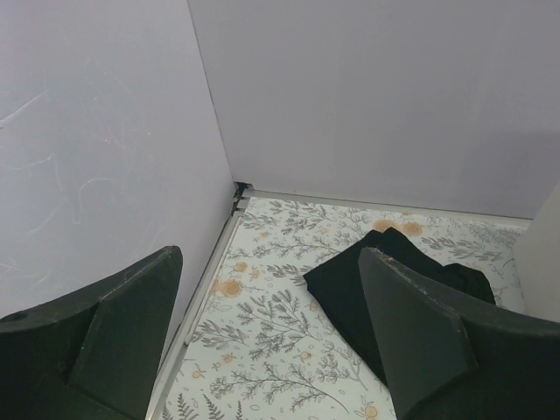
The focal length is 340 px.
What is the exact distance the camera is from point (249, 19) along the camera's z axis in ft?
1.427

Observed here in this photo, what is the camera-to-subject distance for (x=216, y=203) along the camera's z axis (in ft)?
1.956

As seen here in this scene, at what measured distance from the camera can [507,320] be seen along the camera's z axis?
71 mm

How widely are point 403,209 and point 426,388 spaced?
519 mm

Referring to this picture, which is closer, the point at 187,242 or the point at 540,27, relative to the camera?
the point at 540,27

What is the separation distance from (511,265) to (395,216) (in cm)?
17.2

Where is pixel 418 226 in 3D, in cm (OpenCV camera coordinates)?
(23.0, 2.0, 54.0)

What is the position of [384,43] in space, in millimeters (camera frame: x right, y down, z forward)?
(137, -209, 420)

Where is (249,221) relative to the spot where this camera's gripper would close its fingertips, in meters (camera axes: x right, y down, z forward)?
(-0.038, -0.003, 0.434)

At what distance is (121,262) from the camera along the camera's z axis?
0.369 meters

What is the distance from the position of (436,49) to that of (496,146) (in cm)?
17.3

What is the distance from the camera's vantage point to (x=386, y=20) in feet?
1.315

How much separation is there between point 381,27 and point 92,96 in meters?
0.331

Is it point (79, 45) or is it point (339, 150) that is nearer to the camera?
point (79, 45)

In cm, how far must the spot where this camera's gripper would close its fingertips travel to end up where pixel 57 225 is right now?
22.5

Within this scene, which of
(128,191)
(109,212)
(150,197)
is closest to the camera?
(109,212)

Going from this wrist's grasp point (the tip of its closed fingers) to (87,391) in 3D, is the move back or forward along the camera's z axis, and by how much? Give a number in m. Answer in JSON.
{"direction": "back", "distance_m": 0.073}

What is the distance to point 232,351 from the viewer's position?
43.4cm

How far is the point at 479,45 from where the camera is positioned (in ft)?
1.304

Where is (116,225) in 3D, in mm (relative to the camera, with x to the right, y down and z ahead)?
(-163, 13, 355)

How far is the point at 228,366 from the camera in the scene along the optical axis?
42.1cm

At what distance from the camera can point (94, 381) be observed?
0.079 m

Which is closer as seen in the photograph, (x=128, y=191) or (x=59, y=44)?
(x=59, y=44)

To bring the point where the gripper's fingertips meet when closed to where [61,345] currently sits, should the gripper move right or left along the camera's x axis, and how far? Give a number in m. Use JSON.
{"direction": "left", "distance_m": 0.040}

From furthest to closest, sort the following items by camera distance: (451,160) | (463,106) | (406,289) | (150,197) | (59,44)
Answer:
1. (451,160)
2. (463,106)
3. (150,197)
4. (59,44)
5. (406,289)

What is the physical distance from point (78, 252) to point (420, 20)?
442 millimetres

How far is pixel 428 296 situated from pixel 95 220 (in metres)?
0.316
